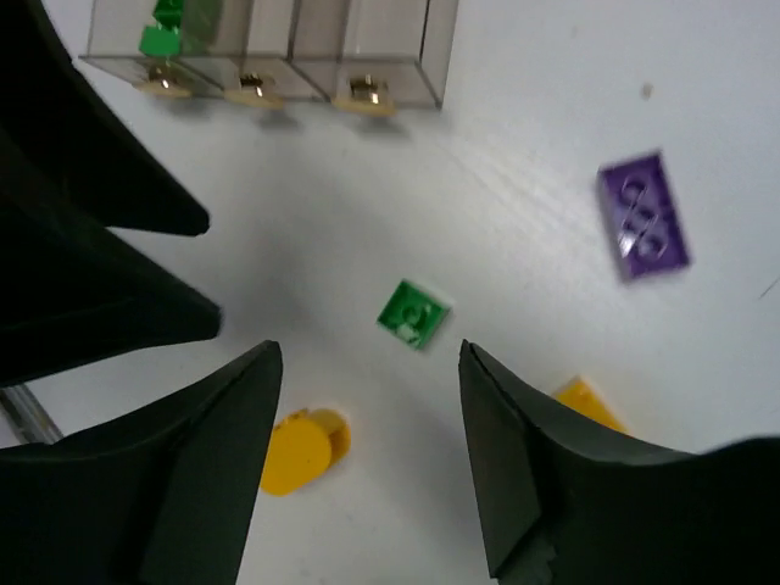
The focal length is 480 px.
Before I do anything, I need to know how wide the purple lego at (642, 216) is. Round it.

4 cm.

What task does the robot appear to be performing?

Sorting toy bricks into compartments

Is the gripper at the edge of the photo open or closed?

The gripper is open.

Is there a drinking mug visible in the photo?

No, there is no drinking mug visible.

I'd like the real length of the purple lego at (642, 216), please. Round it.

6 cm.

